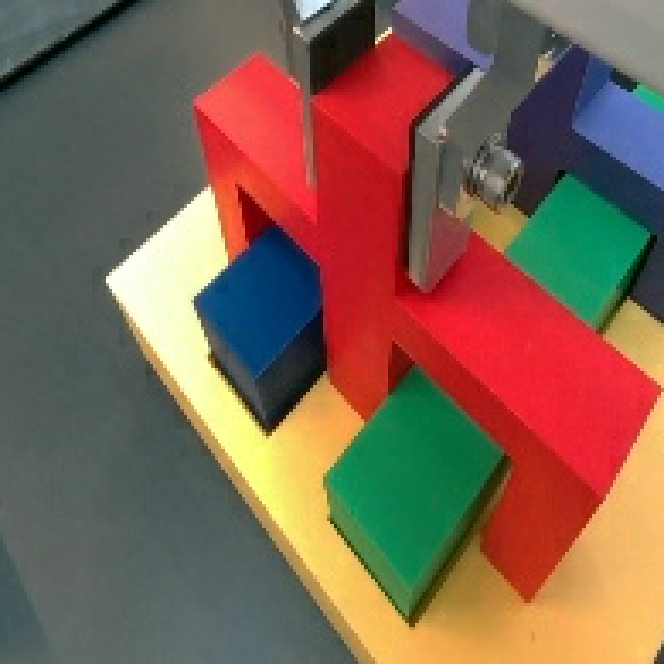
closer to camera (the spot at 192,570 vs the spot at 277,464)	the spot at 277,464
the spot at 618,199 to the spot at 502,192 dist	11.9 cm
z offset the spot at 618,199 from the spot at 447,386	5.7 cm
